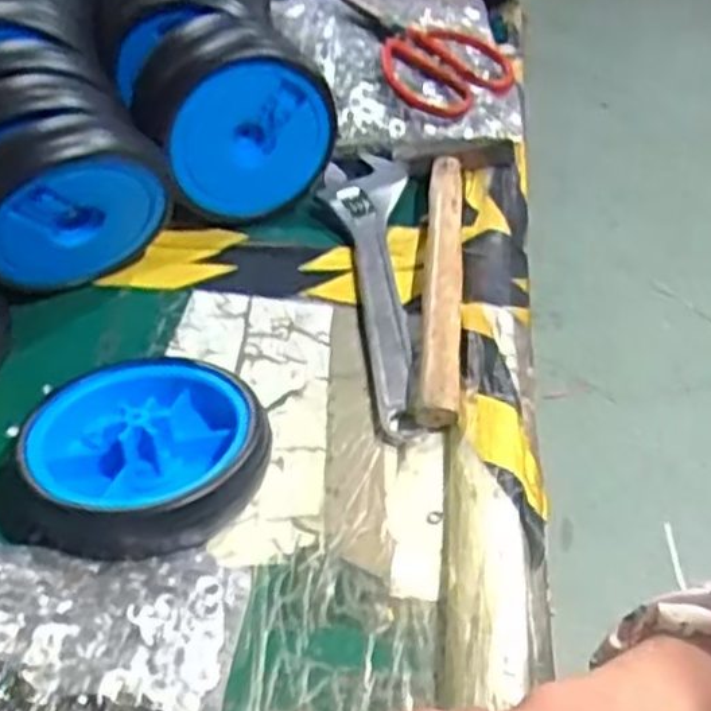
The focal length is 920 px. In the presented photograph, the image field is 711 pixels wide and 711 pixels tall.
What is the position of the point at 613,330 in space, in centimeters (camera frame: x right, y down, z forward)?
(47.7, -4.6, 165.5)

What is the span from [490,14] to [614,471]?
0.77 meters

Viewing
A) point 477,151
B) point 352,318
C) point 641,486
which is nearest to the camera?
point 352,318

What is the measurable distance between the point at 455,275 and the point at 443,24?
30.0 centimetres

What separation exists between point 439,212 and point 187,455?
0.936 ft

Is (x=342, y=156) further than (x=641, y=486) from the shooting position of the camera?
No

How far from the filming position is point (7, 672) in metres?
0.42

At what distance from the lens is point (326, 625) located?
468 mm

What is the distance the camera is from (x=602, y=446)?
1448 mm

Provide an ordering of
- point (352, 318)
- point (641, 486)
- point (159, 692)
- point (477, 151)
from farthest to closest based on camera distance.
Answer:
point (641, 486) > point (477, 151) > point (352, 318) > point (159, 692)

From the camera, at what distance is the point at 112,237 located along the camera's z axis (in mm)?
633

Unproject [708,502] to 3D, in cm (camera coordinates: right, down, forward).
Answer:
(55.5, 23.2, 138.6)

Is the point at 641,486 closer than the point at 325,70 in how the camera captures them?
No

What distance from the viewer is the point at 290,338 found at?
2.050ft

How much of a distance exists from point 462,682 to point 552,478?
987 mm

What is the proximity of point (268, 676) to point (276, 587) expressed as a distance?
0.05 metres

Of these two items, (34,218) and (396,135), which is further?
(396,135)

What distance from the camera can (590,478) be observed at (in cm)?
139.5

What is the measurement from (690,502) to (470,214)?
87.8 cm

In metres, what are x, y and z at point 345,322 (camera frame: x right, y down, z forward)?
(-0.006, -0.022, 0.634)

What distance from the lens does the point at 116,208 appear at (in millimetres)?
610

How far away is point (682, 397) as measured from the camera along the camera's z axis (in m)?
1.51

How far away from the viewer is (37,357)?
60.3 cm
